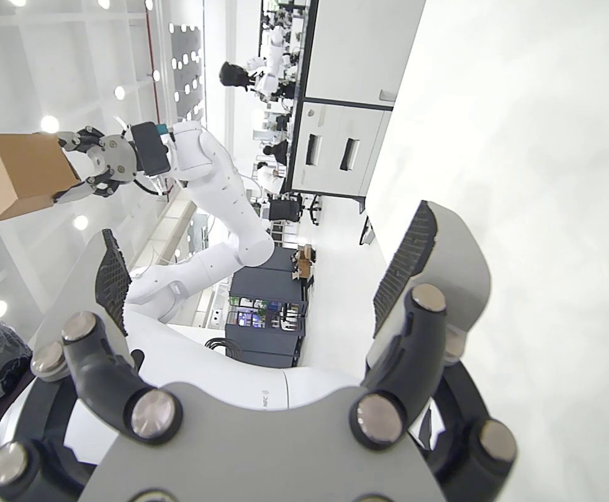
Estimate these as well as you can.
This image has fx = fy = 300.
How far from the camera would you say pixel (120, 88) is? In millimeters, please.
about 4106 mm
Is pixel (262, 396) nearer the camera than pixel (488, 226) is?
no
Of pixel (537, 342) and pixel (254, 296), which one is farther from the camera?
pixel (254, 296)
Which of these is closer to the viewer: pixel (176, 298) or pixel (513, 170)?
pixel (513, 170)
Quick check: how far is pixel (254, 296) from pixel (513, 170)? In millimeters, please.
about 4879 mm
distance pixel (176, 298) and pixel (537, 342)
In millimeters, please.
about 622 mm
